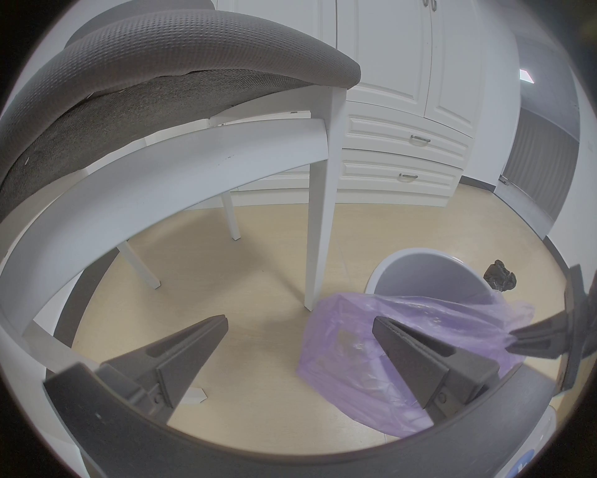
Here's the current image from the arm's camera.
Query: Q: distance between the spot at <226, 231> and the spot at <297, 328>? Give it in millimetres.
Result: 455 mm
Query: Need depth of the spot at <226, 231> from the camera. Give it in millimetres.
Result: 611 mm
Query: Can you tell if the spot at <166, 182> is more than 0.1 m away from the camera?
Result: no
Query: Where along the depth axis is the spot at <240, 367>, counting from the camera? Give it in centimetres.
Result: 27.7 cm
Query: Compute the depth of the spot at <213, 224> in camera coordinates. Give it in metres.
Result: 0.649 m
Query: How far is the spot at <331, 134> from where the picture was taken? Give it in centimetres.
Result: 13.3 cm
